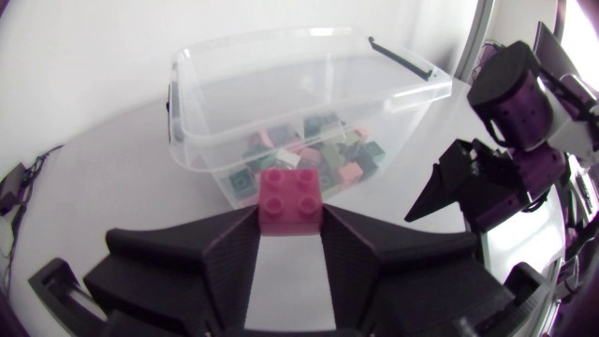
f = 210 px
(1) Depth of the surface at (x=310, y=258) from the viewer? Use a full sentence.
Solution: The distance from the camera to the surface at (x=310, y=258) comes out to 0.224 m.
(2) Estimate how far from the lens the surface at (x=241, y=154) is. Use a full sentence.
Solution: From the lens, the surface at (x=241, y=154) is about 0.112 m away.
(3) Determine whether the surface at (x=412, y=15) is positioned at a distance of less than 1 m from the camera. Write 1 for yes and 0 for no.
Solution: 1
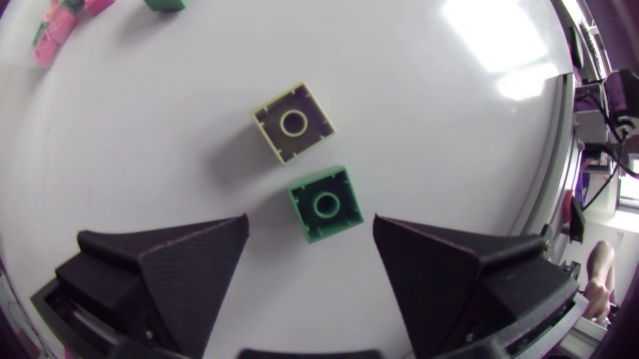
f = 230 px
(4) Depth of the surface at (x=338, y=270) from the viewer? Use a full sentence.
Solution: The distance from the camera to the surface at (x=338, y=270) comes out to 0.138 m.
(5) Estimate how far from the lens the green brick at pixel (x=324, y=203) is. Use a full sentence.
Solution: From the lens, the green brick at pixel (x=324, y=203) is about 0.118 m away.
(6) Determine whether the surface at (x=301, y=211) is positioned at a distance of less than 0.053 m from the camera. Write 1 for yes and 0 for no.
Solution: 0
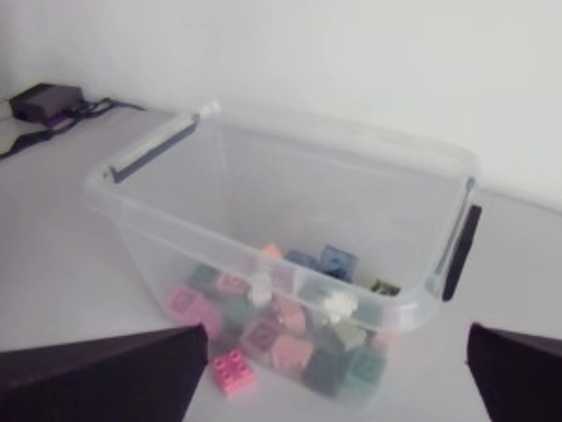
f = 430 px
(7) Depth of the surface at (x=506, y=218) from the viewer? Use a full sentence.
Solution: The distance from the camera to the surface at (x=506, y=218) comes out to 0.528 m.
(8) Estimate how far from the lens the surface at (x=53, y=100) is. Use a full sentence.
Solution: From the lens, the surface at (x=53, y=100) is about 0.896 m away.
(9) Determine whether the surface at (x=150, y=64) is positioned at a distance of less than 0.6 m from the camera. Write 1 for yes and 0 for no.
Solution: 0
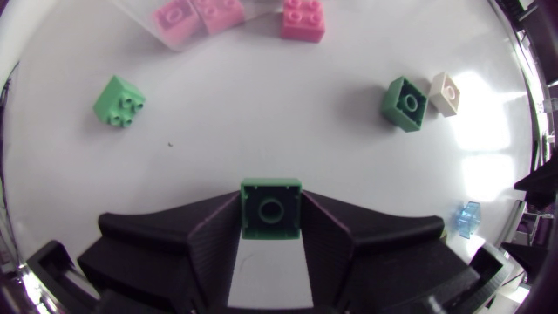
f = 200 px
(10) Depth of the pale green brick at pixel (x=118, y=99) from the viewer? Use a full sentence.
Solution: The distance from the camera to the pale green brick at pixel (x=118, y=99) comes out to 0.106 m.
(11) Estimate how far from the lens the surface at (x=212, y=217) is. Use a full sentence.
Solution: From the lens, the surface at (x=212, y=217) is about 0.060 m away.
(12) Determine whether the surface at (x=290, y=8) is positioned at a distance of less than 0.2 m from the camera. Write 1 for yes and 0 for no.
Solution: 1
